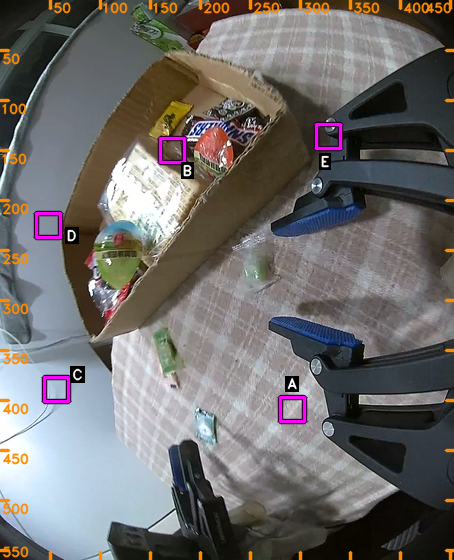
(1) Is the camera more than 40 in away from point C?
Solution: nope
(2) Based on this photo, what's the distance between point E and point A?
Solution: about 8.0 in
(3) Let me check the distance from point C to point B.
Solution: about 25.9 in
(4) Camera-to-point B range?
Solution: about 6.9 in
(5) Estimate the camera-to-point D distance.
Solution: about 17.1 in
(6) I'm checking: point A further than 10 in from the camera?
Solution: nope
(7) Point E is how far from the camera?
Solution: about 4.4 in
